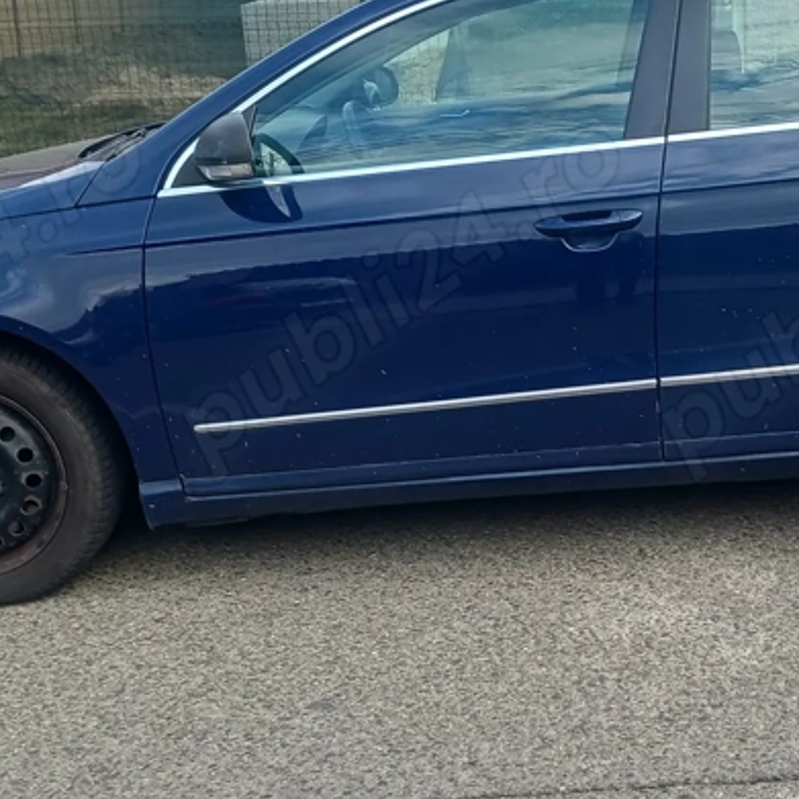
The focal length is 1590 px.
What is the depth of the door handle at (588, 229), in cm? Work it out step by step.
Edge pixels: (534, 227), (642, 219)
Real size: about 23.0 cm
Apparent size = sqrt((642 - 534)^2 + (227 - 219)^2) = 108 px
Distance from the camera = focal length * real size / apparent size = 1590 * 23.0 / 108 = 338.6 cm
